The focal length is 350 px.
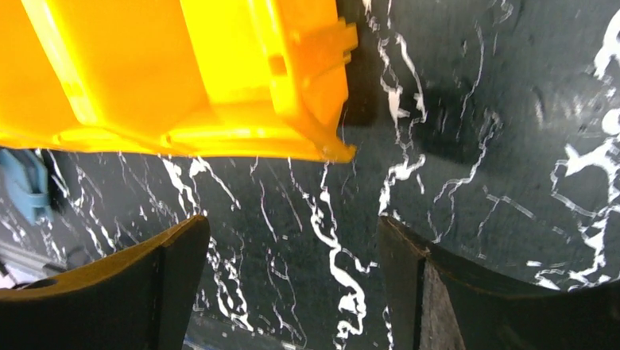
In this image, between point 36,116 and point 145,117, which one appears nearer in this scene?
point 145,117

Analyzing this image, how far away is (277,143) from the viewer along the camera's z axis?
0.573 ft

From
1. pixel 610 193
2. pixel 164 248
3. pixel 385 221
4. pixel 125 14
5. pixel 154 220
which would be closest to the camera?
pixel 164 248

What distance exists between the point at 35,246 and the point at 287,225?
20.45 inches

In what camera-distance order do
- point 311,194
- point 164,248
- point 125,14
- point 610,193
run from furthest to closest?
point 311,194 > point 125,14 > point 610,193 > point 164,248

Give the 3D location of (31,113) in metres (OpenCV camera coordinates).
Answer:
(-0.201, -0.045, 0.246)

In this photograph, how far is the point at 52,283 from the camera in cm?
7.4

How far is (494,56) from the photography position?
15.1 cm

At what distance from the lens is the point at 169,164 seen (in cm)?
29.0

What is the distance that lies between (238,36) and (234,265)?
201 mm

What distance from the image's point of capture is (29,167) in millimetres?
399

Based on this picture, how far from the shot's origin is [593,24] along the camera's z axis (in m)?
0.132

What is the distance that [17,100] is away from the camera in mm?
237

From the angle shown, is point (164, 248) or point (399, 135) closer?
point (164, 248)

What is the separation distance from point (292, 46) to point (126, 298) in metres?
0.086

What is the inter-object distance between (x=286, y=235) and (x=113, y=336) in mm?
192

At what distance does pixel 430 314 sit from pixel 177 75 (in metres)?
0.193

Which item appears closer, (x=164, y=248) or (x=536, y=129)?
(x=164, y=248)

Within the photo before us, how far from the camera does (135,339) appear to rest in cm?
8.3

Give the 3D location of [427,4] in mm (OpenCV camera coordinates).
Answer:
(52, -76, 154)

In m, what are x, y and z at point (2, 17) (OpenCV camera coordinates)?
(-0.203, -0.104, 0.227)

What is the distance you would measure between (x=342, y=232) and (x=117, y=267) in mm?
169

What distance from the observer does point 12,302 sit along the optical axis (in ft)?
0.161
